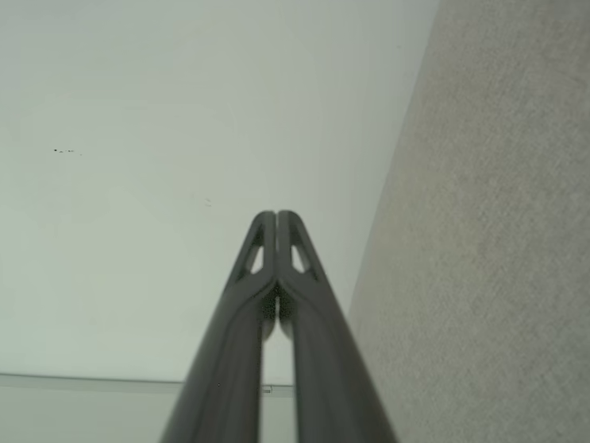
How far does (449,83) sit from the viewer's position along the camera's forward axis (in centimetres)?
25.9

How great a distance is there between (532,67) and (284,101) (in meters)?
0.33

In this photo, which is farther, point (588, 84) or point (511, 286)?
point (511, 286)

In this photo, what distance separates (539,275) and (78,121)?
0.50 m

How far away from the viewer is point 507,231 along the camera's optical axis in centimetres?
19.6

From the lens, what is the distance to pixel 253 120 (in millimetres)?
488

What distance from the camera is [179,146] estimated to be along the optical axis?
499 millimetres

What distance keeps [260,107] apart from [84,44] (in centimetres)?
21.6

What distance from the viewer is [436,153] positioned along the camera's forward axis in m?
0.27

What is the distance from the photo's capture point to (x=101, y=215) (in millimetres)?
543

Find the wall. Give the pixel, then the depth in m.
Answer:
(85,118), 0.463 m

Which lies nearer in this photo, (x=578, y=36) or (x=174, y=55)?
(x=578, y=36)

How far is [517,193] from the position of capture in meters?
0.19

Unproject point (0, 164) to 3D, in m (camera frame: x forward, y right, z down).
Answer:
(0.494, -0.398, -0.077)

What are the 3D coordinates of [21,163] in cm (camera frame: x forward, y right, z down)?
(49.7, -37.0, -7.8)

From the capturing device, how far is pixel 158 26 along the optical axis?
423 millimetres

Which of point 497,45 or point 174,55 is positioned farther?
point 174,55

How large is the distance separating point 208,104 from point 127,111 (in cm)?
10.0
